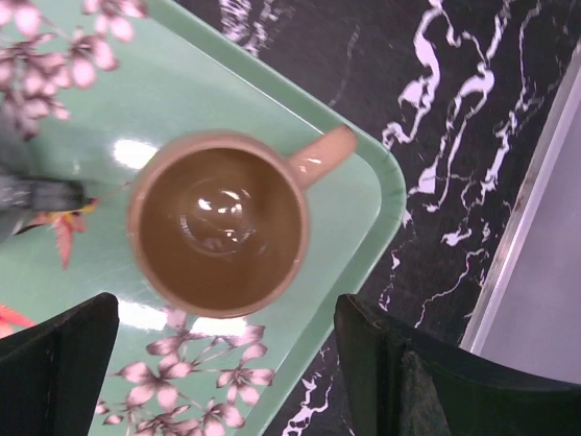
Q1. left/right distance from the fingertips to the tan mug at pixel x=218, y=221
A1. 9 mm to the left

Q2. Give me the fingertip distance to the green tray at pixel x=227, y=94.
A) 59 mm
B) 100 mm
C) 170 mm
D) 35 mm
A2. C)

Q3. how far do I still have to push forward to be even with the tan mug at pixel x=218, y=221
A) 57 mm
B) 16 mm
C) 107 mm
D) 30 mm
A3. C)

